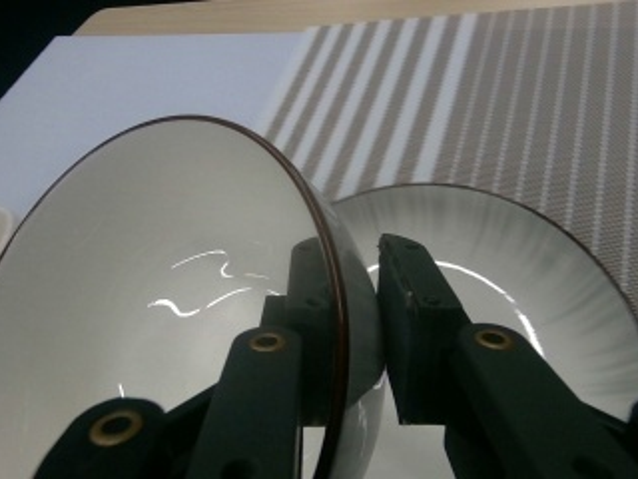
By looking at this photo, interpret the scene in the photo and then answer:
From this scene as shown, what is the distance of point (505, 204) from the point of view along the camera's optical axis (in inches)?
7.99

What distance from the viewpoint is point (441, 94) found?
297 millimetres

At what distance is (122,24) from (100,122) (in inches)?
8.34

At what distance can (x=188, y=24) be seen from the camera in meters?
0.49

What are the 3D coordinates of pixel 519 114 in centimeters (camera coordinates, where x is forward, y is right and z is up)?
(26.7, 12.3, 7.7)

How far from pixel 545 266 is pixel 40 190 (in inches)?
16.63

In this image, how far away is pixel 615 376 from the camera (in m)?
0.16

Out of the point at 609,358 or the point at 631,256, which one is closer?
the point at 609,358

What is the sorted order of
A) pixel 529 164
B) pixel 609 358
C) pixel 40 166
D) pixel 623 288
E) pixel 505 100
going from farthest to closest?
pixel 40 166
pixel 505 100
pixel 529 164
pixel 623 288
pixel 609 358

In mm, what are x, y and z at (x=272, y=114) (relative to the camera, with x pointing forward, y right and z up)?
(347, -38, 100)

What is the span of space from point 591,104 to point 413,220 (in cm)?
13.2

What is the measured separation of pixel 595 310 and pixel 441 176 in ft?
0.38

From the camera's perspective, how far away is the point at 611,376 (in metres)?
0.17

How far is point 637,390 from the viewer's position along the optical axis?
6.09 inches

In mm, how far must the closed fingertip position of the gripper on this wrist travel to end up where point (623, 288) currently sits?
158

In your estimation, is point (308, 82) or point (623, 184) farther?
point (308, 82)

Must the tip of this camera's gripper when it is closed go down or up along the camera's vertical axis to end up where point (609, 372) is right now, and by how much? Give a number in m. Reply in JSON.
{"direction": "down", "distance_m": 0.044}

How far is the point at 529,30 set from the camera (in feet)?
0.99

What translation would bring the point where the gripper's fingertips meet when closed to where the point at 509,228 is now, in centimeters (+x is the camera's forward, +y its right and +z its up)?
(9.2, 8.2, 1.2)

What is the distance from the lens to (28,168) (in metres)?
0.43

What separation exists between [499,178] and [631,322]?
10.9cm

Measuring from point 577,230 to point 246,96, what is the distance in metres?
0.27

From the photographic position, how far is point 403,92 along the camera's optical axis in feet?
1.02

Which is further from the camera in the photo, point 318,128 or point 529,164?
point 318,128

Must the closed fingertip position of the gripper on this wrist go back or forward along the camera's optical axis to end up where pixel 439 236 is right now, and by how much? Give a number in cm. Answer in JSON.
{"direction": "forward", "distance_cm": 11.3}

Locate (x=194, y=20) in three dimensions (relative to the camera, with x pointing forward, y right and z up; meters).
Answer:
(0.490, -0.142, 0.249)

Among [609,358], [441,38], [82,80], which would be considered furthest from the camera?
[82,80]
